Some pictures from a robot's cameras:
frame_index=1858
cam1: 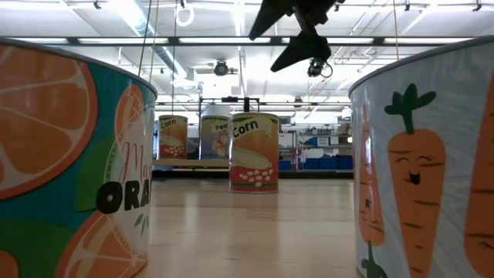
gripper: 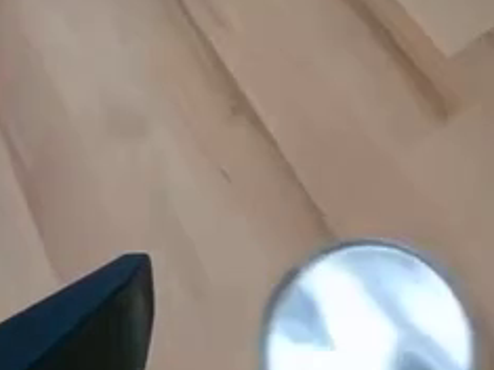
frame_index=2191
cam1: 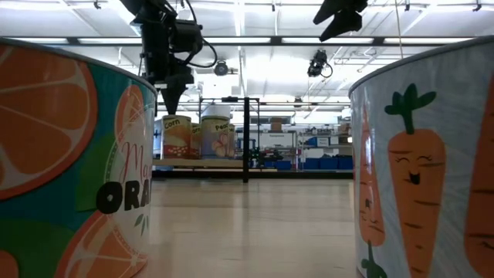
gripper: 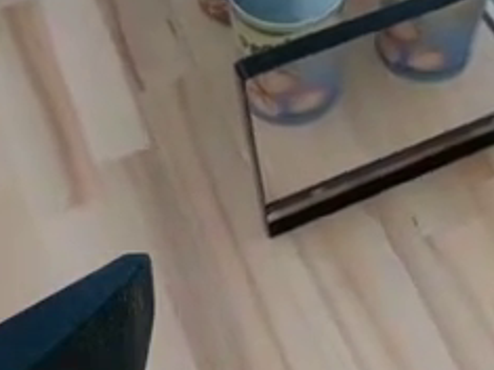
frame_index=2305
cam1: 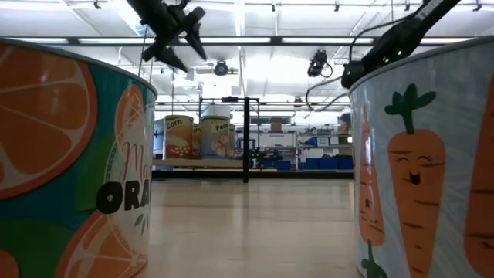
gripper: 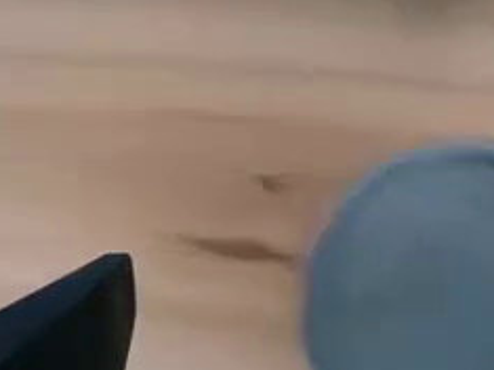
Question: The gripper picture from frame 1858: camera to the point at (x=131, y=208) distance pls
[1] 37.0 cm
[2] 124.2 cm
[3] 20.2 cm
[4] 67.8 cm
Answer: [1] 37.0 cm

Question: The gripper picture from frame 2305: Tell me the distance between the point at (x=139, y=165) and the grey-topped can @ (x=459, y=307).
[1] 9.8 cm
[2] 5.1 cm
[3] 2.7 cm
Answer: [1] 9.8 cm

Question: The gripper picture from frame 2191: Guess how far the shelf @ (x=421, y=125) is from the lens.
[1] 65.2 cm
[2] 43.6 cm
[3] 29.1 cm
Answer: [2] 43.6 cm

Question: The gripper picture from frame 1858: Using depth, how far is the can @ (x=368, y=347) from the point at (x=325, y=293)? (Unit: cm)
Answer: 2.2 cm

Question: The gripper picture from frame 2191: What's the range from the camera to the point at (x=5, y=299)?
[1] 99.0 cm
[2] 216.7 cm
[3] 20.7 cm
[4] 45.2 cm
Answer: [4] 45.2 cm

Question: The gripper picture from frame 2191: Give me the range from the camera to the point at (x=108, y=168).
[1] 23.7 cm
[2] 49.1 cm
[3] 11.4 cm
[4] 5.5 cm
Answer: [2] 49.1 cm

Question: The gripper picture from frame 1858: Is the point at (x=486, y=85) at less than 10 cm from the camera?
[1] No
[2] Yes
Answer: [1] No

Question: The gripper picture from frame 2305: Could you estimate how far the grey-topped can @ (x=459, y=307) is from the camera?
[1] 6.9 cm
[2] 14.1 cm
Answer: [2] 14.1 cm

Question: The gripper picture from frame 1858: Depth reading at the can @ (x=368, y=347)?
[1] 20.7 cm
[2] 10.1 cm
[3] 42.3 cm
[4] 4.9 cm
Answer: [1] 20.7 cm

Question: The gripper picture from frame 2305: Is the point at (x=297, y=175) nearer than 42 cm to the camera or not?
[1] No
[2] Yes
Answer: [2] Yes

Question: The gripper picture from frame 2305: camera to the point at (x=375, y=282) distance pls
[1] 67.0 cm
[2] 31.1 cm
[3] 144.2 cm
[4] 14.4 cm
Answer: [4] 14.4 cm

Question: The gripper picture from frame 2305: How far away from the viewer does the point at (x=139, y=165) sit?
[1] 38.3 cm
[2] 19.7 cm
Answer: [2] 19.7 cm

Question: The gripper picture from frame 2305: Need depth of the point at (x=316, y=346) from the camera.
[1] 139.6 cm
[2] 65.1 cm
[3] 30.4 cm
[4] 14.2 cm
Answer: [4] 14.2 cm

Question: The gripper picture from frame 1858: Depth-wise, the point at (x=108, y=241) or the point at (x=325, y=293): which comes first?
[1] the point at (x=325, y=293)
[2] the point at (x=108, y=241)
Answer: [1] the point at (x=325, y=293)

